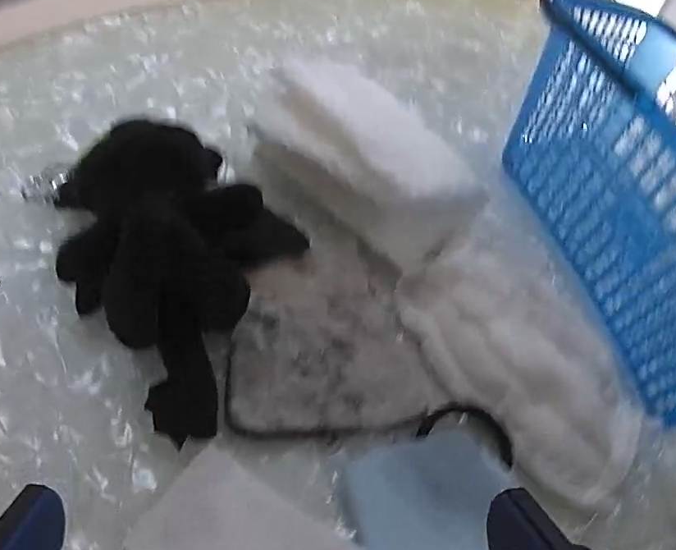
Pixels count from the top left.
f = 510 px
Prompt: What's the distance from my viewpoint to the light blue sponge at (422, 529)? (Unit: m)
Response: 0.198m

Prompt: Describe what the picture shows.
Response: A black plush toy, several white and grey cloth or sponge-like items, a light blue flat item and a blue plastic basket are on a pale, shiny patterned surface, with dark gripper tips at the bottom edge.

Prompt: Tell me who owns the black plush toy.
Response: Can't tell from the photo.

Prompt: How far away from the viewer does the black plush toy at (167, 250) sit? (Unit: m)
Response: 0.198m

Prompt: How far is the white quilted cloth at (520, 357) from me, looking through this camera? (Unit: m)
Response: 0.229m

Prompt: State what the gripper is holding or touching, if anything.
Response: Nothing that can be seen clearly.

